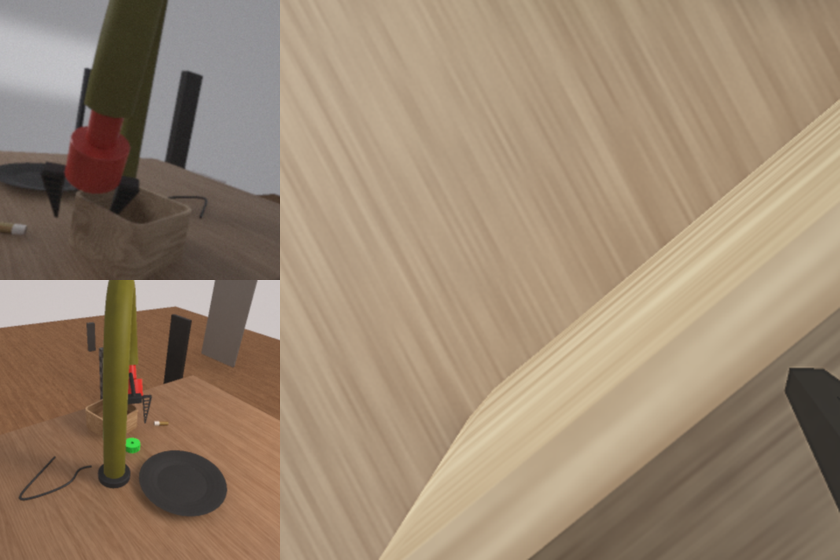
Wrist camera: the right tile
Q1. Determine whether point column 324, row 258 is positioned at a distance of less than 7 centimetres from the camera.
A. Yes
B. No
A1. B. No

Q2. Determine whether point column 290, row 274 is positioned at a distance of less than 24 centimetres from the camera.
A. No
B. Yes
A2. B. Yes

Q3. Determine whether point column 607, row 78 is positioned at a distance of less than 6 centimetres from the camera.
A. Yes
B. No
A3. B. No

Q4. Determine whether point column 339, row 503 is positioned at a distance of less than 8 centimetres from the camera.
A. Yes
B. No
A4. B. No

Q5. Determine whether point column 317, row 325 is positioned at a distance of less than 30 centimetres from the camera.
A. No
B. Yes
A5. B. Yes

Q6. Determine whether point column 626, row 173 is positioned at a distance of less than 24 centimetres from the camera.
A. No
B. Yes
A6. B. Yes

